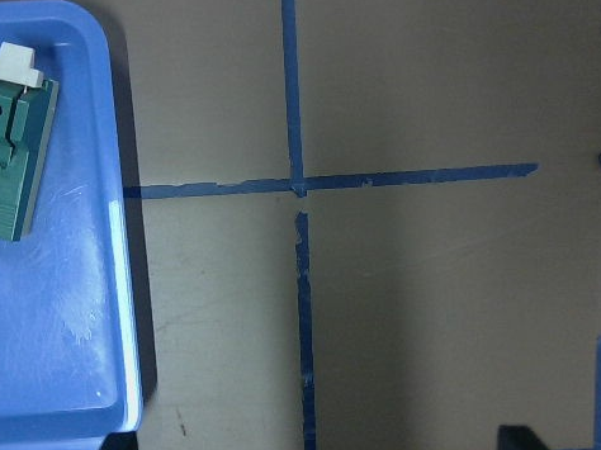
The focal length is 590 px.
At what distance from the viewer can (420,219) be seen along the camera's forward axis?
1.544 ft

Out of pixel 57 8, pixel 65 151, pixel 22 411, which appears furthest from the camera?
pixel 22 411

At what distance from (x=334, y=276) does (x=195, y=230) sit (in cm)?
11.6

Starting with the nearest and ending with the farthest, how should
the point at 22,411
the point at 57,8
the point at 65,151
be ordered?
the point at 57,8 → the point at 65,151 → the point at 22,411

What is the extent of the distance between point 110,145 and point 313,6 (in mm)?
182

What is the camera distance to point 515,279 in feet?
1.59

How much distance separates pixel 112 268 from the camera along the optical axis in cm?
44.3

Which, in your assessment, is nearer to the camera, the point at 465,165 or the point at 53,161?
the point at 53,161

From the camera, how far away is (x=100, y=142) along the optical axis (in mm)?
424

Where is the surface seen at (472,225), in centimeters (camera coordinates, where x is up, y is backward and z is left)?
(0.0, -47.5, -13.6)

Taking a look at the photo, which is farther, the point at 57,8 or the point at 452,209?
the point at 452,209

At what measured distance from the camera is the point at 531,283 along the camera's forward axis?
1.596 feet

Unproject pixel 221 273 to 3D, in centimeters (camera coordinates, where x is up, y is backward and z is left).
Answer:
(-3.8, -46.2, 6.3)

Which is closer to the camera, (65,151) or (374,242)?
(65,151)

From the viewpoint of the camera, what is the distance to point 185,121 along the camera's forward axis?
44.3 centimetres

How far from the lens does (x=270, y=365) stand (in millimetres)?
477

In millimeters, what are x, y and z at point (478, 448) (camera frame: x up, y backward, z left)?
(-189, -504, -150)

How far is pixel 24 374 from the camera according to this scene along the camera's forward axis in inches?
18.07

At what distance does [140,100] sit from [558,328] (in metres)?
0.38

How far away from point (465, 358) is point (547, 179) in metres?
0.16

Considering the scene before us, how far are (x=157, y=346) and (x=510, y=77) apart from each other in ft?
1.14

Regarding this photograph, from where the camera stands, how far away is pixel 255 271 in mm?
465

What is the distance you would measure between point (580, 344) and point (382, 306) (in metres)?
0.17
